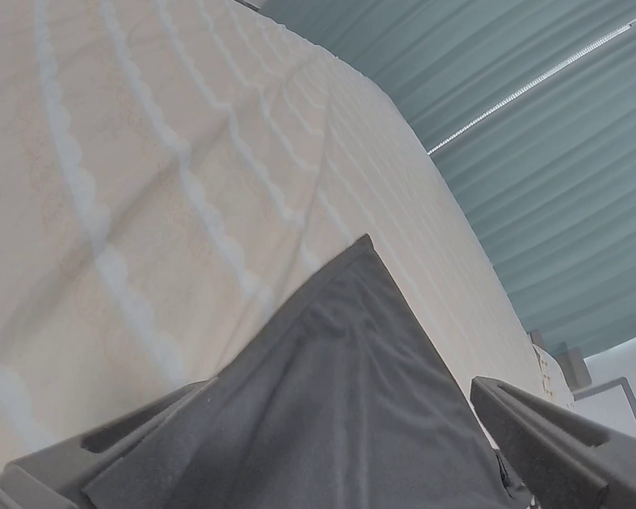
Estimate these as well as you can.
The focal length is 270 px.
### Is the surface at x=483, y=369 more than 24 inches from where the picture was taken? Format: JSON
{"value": false}

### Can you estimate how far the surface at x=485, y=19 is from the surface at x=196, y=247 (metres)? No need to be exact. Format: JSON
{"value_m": 1.87}

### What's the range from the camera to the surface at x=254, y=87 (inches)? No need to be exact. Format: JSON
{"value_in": 12}

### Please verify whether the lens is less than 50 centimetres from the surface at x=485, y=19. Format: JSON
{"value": false}

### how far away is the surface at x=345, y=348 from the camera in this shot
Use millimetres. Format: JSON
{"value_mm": 215}

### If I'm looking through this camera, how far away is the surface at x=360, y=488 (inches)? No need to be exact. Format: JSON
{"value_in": 6}

